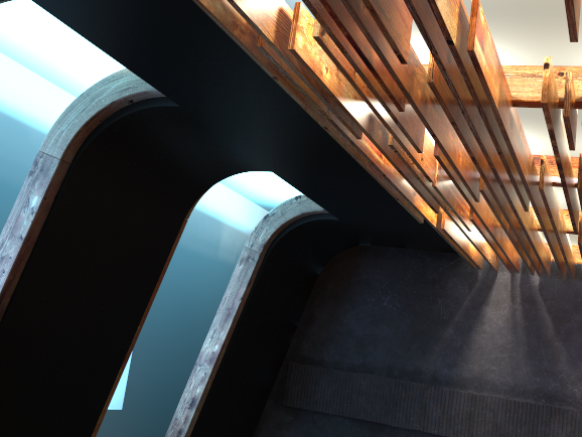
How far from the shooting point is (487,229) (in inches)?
267

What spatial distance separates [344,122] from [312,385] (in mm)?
5484

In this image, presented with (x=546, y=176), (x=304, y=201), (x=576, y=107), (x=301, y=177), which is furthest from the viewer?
(x=304, y=201)

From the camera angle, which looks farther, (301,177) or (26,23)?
(301,177)

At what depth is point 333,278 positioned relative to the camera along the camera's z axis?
960cm

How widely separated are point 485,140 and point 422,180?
0.96m

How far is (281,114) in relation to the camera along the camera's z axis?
16.0ft

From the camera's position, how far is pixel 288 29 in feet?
11.7

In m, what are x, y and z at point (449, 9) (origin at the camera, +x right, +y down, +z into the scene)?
(0.55, -0.73, 3.10)

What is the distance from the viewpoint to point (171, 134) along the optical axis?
5552mm

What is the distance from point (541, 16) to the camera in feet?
14.5

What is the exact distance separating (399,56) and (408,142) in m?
1.43

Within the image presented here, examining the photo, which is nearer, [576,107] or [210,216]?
[576,107]

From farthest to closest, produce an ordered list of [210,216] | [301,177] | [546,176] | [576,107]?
[210,216], [301,177], [546,176], [576,107]

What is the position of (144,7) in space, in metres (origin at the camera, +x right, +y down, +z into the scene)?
(-0.61, -0.87, 3.57)

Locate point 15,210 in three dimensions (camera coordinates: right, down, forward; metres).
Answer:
(-1.62, -0.04, 5.11)

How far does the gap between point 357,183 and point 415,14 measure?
3424 mm

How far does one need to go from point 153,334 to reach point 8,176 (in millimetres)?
2870

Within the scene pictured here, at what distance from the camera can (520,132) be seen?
184 inches

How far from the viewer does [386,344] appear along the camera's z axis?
9287 millimetres

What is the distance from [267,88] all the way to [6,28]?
88.6 inches

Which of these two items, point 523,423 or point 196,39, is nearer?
point 196,39

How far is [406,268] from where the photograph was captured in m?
9.37
